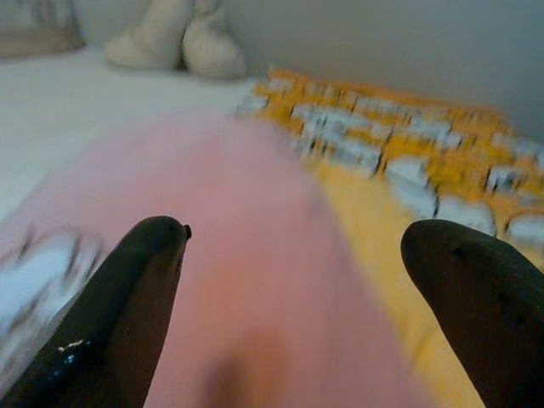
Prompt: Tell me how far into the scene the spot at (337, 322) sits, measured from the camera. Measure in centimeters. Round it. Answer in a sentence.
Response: Its depth is about 15 cm.

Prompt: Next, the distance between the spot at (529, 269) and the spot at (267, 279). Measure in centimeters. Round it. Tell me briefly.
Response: Roughly 11 cm in a straight line.

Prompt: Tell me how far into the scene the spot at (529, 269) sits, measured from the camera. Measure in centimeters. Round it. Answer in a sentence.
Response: Its depth is about 7 cm.

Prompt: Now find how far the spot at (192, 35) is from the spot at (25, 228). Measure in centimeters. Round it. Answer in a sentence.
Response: It comes to 109 cm.

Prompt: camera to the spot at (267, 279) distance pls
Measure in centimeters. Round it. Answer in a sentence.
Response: It's 16 cm away.

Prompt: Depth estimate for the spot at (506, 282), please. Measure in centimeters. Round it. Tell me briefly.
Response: Roughly 7 cm from the viewpoint.

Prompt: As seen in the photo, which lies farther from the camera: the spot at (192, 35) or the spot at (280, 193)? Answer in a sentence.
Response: The more distant is the spot at (192, 35).

